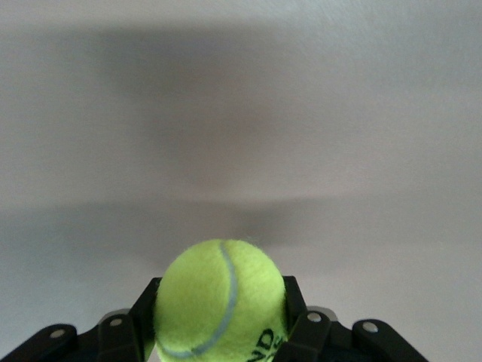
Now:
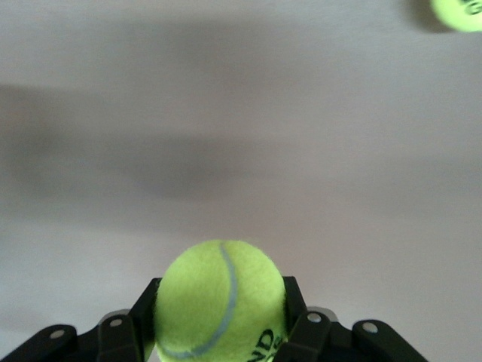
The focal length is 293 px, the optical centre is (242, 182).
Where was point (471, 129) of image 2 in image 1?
[382, 73]
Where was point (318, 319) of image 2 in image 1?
on the gripper
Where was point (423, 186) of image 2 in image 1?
[327, 184]
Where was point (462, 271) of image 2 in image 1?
[412, 306]
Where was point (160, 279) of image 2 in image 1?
on the gripper
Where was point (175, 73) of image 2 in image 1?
out of view
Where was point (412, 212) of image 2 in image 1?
[319, 227]
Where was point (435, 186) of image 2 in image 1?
[346, 181]
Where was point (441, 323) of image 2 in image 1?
out of view
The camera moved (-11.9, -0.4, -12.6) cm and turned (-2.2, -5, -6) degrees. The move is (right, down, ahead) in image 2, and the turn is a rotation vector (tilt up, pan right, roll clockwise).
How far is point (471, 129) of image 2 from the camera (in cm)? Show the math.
In image 1: (382, 73)
Lens distortion: small
Corrected for the turn = (382, 73) rotated by (2.2, 5, 6) degrees = (429, 72)
Parallax in y = 72 - 129 = -57 px
Pixels from centre = 72 - 182 = -110 px
Depth = (focal length * move down - pixels from centre * move ahead) / parallax = (293 * (-0.4) - (-110) * (-12.6)) / (-57) = (-117.2 - 1386) / (-57) = -1503.2 / (-57) = 26.4 cm
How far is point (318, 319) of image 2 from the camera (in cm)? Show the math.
In image 1: it moves with the camera, so can't triangulate
Depth by eye ≈ 11.1 cm
